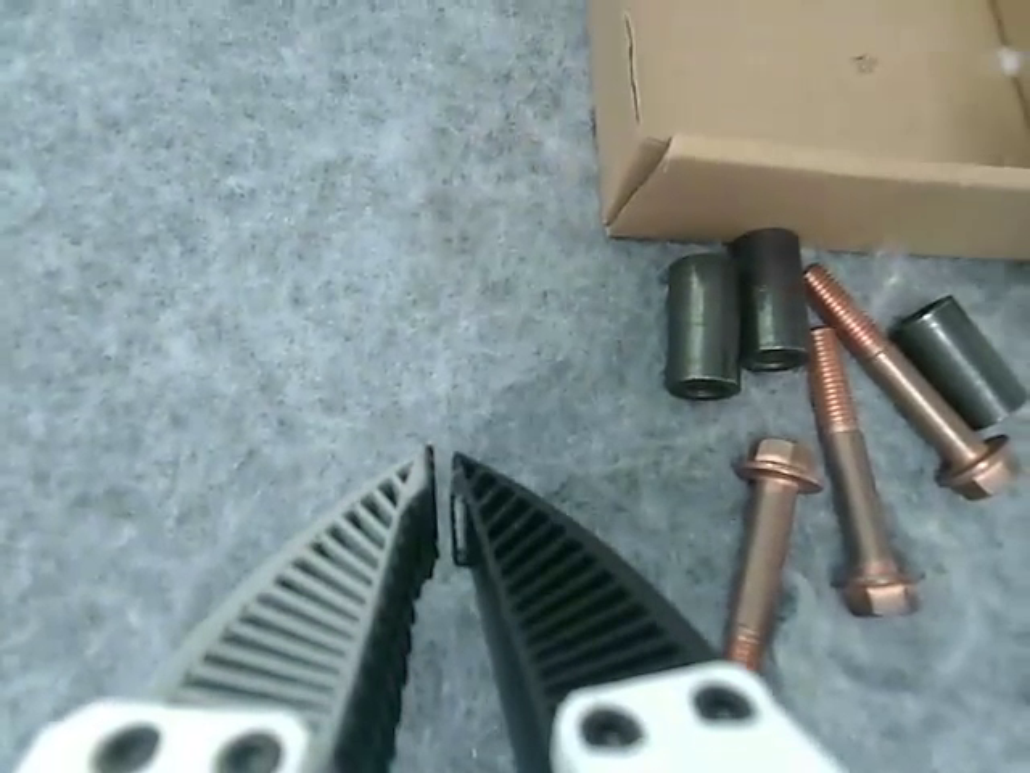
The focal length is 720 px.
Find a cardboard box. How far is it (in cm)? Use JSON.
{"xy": [860, 124], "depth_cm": 22.4}
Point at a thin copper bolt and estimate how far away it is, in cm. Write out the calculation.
Position in the image: (877, 588)
Opposite edges: (809, 368), (886, 616)
Size in pixels = sqrt((886 - 809)^2 + (616 - 368)^2) = 260 px
True size: about 6.4 cm
Depth = focal length * true size / size in pixels = 720 * 6.4 / 260 = 17.7 cm
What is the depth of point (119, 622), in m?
0.149
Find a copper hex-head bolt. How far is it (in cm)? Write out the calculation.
Position in the image: (781, 471)
Opposite edges: (727, 628), (791, 441)
Size in pixels = sqrt((791 - 727)^2 + (628 - 441)^2) = 198 px
True size: about 4.7 cm
Depth = focal length * true size / size in pixels = 720 * 4.7 / 198 = 17.1 cm
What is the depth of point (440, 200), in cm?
19.1
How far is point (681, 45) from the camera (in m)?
0.217
